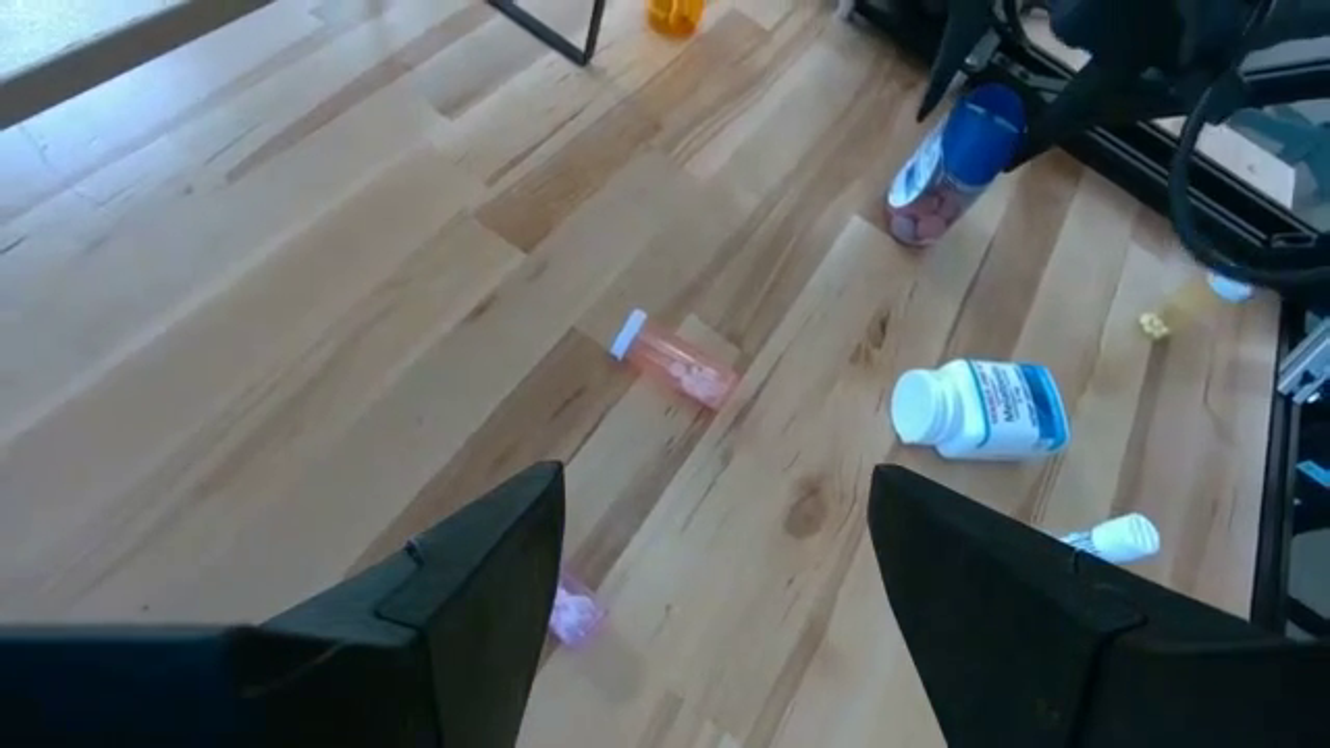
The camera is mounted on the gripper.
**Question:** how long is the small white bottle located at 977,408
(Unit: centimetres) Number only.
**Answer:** 9.1

